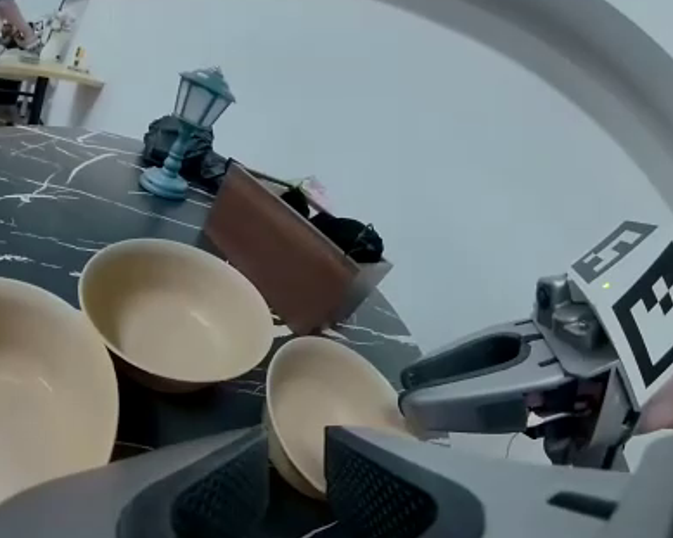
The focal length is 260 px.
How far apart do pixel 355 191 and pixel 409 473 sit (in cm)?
60.7

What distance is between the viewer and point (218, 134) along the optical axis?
73.0cm

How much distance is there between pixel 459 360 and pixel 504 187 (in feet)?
1.59

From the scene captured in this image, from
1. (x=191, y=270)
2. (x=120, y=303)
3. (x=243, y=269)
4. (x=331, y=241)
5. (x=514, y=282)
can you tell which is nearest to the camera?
(x=120, y=303)

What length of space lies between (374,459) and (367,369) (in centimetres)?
11.5

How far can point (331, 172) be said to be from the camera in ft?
2.08

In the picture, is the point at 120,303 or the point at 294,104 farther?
the point at 294,104

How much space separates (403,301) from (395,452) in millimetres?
550

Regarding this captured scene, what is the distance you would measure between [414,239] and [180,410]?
1.834ft

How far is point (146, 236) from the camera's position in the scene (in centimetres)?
22.7

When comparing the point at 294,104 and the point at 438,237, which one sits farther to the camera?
the point at 294,104

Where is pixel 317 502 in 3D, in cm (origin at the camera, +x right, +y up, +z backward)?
(-0.6, -14.4, -12.4)

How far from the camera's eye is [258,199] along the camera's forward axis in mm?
266

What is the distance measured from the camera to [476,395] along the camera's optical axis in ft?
0.42

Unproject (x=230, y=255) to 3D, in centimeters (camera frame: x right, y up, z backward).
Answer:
(-12.2, 1.8, -28.8)

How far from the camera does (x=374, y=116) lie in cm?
58.5

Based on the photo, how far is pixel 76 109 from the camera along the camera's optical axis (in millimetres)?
1071

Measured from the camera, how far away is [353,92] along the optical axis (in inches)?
23.28

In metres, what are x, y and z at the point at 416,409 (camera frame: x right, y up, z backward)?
(0.052, -0.086, -0.149)

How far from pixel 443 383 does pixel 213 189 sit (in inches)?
18.82

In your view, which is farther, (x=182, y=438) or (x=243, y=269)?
(x=243, y=269)

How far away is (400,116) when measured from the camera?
56.7 cm

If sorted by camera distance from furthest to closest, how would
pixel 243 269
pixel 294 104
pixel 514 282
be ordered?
pixel 294 104 > pixel 514 282 > pixel 243 269
